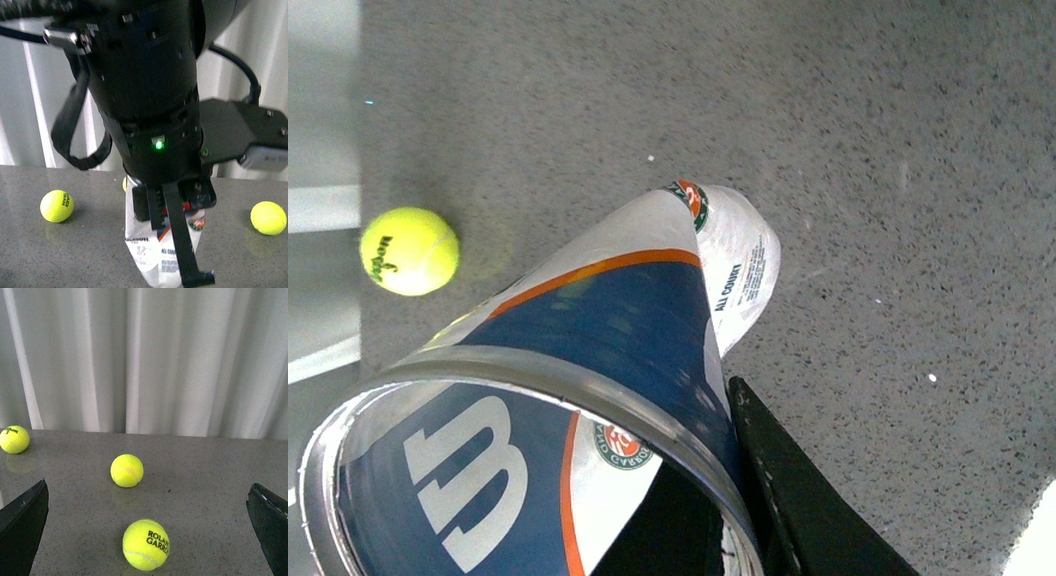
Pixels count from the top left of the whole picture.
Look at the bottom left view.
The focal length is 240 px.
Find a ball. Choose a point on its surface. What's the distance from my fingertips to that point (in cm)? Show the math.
Where the fingertips would meet: at (143, 488), depth ≈ 10.0 cm
Ball: at (146, 544), depth ≈ 32.0 cm
Forward = object depth - fingertip depth = 32.0 - 10.0 = 22.0 cm
Right of the fingertips ≈ 2.2 cm
Down from the fingertips ≈ 12.5 cm
Distance = √(forward² + right² + down²) = √(22.0² + 2.2² + 12.5²) = 25.4 cm
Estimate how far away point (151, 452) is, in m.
0.61
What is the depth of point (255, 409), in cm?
63.6
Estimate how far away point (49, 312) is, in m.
0.55
